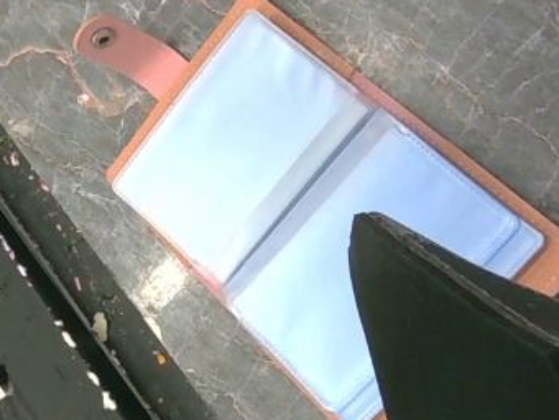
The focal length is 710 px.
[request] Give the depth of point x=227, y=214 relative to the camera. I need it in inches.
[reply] Roughly 11.2 in.
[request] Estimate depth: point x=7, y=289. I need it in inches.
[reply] 13.0 in or so.
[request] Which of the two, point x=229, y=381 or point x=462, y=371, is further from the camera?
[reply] Point x=229, y=381, by depth.
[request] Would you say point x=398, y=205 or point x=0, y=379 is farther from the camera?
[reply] I think point x=0, y=379.
